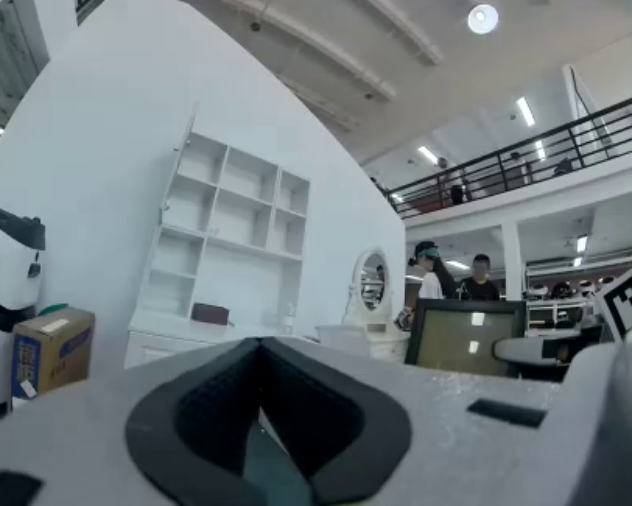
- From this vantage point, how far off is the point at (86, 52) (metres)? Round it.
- 0.86 m.
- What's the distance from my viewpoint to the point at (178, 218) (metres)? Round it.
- 1.37 m.
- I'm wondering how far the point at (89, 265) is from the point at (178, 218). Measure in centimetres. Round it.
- 65 cm.
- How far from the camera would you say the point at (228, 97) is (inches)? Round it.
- 63 in.
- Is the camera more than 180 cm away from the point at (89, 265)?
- No.
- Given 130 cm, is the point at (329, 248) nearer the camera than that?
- No.
